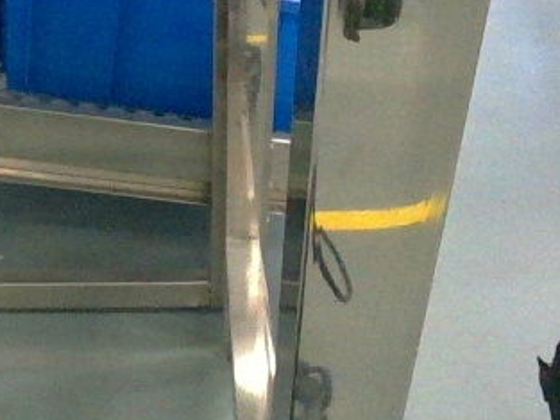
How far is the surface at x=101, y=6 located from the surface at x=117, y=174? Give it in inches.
8.1 inches
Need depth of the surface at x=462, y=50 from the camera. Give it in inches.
6.8 inches
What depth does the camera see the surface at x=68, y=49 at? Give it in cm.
83.5 centimetres
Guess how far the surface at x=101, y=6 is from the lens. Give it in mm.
811 millimetres
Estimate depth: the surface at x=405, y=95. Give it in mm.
179 millimetres
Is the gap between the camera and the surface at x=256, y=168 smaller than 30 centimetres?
No
